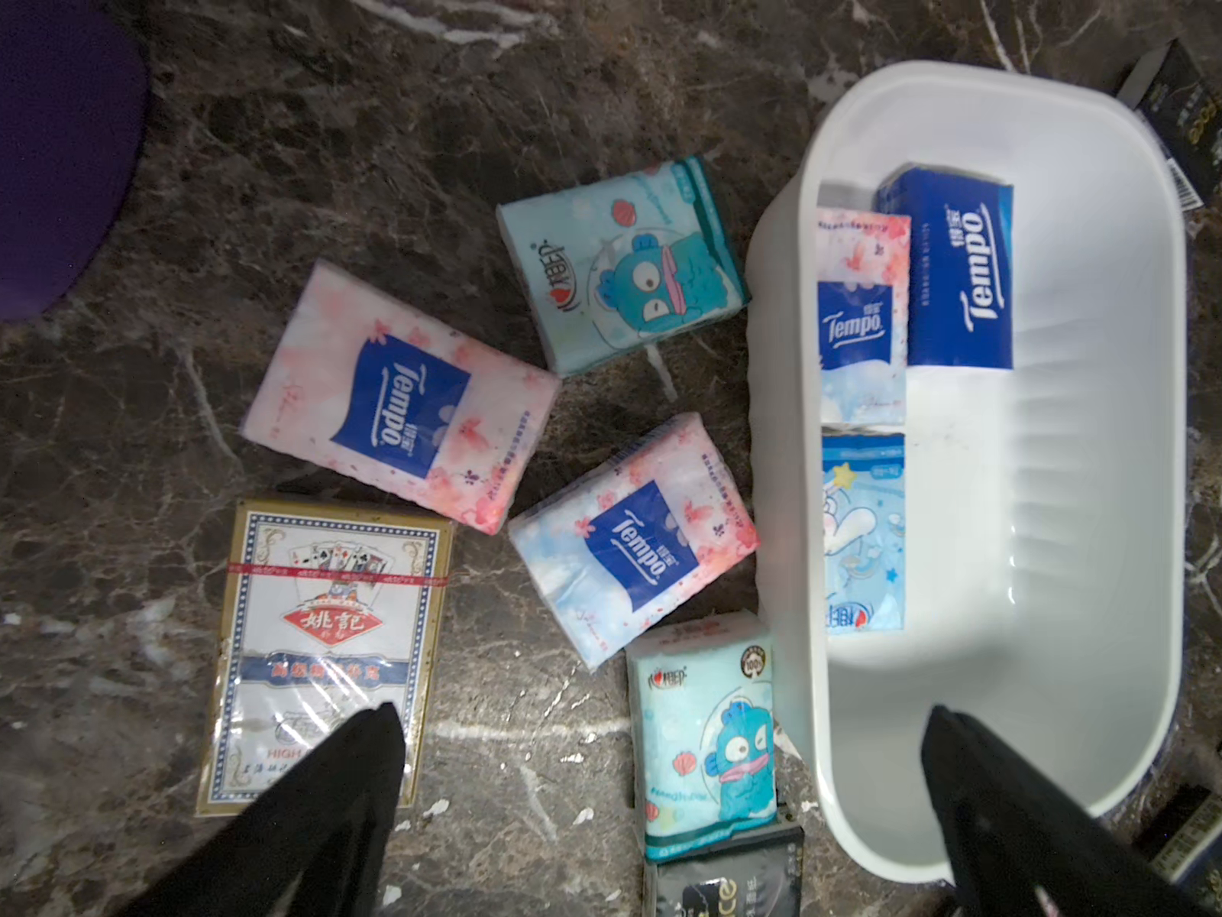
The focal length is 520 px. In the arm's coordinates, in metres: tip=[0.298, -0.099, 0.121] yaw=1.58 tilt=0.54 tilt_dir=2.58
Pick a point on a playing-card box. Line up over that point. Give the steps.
Playing-card box: pixel (338, 575)
Where the gripper would land: (601, 606)
Error right in the image: about -0.078 m
Error up in the image: about 0.013 m
Image right, in the arm's axes = (cos(yaw), sin(yaw)) = (cos(1.58), sin(1.58)) = (-0.009, 1.000)
Image up, in the arm's axes = (-sin(yaw), cos(yaw)) = (-1.000, -0.009)
Move = error right * image right + error up * image up = -0.078 * (-0.009, 1.000) + 0.013 * (-1.000, -0.009) = (-0.012, -0.078) m
Target = tip + move = (0.298, -0.099) + (-0.012, -0.078) = (0.286, -0.177) m
Distance to move = sqrt((-0.012)^2 + (-0.078)^2) = 0.079 m
Already lined up (within 0.02 m)? 0.079 >= 0.02, so no
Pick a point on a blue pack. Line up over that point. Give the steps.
Blue pack: pixel (863, 460)
Where the gripper would land: (601, 606)
Error right in the image: about 0.097 m
Error up in the image: about 0.043 m
Image right, in the arm's axes = (cos(yaw), sin(yaw)) = (cos(1.58), sin(1.58)) = (-0.009, 1.000)
Image up, in the arm's axes = (-sin(yaw), cos(yaw)) = (-1.000, -0.009)
Move = error right * image right + error up * image up = 0.097 * (-0.009, 1.000) + 0.043 * (-1.000, -0.009) = (-0.044, 0.097) m
Target = tip + move = (0.298, -0.099) + (-0.044, 0.097) = (0.254, -0.002) m
Distance to move = sqrt((-0.044)^2 + 0.097^2) = 0.107 m
Already lined up (within 0.02 m)? 0.107 >= 0.02, so no
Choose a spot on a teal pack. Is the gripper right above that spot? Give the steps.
Teal pack: pixel (619, 246)
Where the gripper would land: (601, 606)
Error right in the image: about 0.005 m
Error up in the image: about 0.109 m
Image right, in the arm's axes = (cos(yaw), sin(yaw)) = (cos(1.58), sin(1.58)) = (-0.009, 1.000)
Image up, in the arm's axes = (-sin(yaw), cos(yaw)) = (-1.000, -0.009)
Move = error right * image right + error up * image up = 0.005 * (-0.009, 1.000) + 0.109 * (-1.000, -0.009) = (-0.109, 0.004) m
Target = tip + move = (0.298, -0.099) + (-0.109, 0.004) = (0.189, -0.095) m
Distance to move = sqrt((-0.109)^2 + 0.004^2) = 0.109 m
Lined up (within 0.02 m)? 0.109 >= 0.02, so no
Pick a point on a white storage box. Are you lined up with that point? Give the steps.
White storage box: pixel (1046, 450)
Where the gripper would land: (601, 606)
Error right in the image: about 0.209 m
Error up in the image: about 0.045 m
Image right, in the arm's axes = (cos(yaw), sin(yaw)) = (cos(1.58), sin(1.58)) = (-0.009, 1.000)
Image up, in the arm's axes = (-sin(yaw), cos(yaw)) = (-1.000, -0.009)
Move = error right * image right + error up * image up = 0.209 * (-0.009, 1.000) + 0.045 * (-1.000, -0.009) = (-0.047, 0.209) m
Target = tip + move = (0.298, -0.099) + (-0.047, 0.209) = (0.251, 0.110) m
Distance to move = sqrt((-0.047)^2 + 0.209^2) = 0.214 m
Lined up (within 0.02 m)? 0.214 >= 0.02, so no
